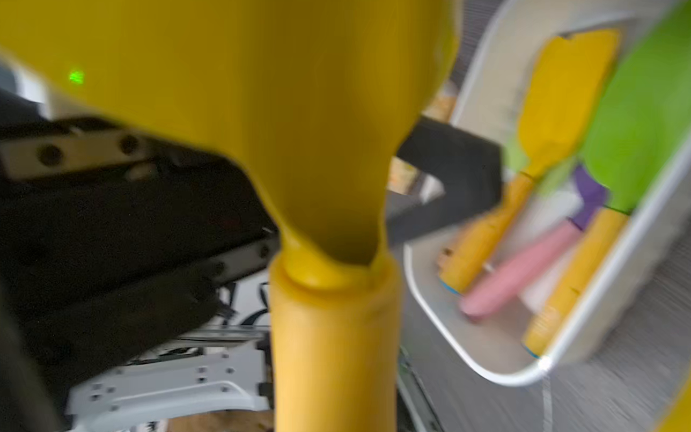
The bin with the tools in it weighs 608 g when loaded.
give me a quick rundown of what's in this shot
A yellow tool with a rounded handle fills the middle of the view, with black hardware behind it on the left. On the right, a white plastic bin holds several colourful toy-like shovels or similar tools on a grey surface. The image is a bit blurry.
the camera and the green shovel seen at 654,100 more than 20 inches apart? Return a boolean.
false
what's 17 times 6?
17 times 6 is 102.
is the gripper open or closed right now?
Can't tell for sure, since the tool up close hides most of the jaws.
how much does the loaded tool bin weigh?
It weighs 608 g.
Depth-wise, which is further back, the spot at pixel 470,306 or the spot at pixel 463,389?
the spot at pixel 463,389
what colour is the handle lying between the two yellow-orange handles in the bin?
That handle is pink.
